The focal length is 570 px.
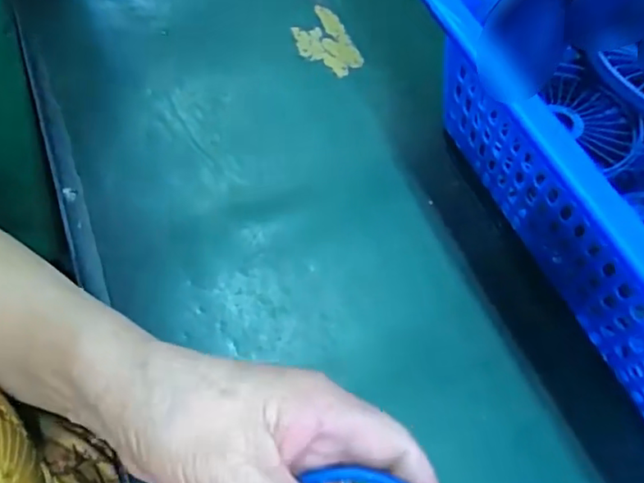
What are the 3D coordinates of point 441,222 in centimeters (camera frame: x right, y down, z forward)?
(7.3, -1.2, 35.7)

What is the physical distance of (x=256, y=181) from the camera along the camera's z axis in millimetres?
361

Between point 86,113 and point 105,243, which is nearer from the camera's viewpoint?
point 105,243

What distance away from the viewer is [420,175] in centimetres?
36.9

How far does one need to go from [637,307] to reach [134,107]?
1.030 ft

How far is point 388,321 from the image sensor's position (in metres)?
0.319

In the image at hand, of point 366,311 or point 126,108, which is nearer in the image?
point 366,311

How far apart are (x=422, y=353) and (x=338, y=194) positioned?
0.360 feet

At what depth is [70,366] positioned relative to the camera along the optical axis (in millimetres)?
220

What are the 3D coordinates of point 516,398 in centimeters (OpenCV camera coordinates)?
(10.1, 8.2, 31.2)

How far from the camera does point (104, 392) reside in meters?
0.208

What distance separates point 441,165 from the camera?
1.229ft

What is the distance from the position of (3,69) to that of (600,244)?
0.472m

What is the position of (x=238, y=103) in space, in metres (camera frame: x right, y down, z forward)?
(-0.059, -0.097, 0.388)

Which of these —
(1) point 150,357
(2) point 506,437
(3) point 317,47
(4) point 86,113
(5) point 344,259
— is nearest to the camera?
(1) point 150,357

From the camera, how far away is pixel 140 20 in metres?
0.412

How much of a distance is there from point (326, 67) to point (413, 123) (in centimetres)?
7.9

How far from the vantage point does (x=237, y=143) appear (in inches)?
14.67

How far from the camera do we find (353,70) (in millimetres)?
409

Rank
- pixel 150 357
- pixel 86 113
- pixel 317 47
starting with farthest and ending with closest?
pixel 317 47 → pixel 86 113 → pixel 150 357

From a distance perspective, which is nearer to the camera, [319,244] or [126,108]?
[319,244]

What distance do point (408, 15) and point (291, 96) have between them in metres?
0.108

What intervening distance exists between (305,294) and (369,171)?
0.317 ft
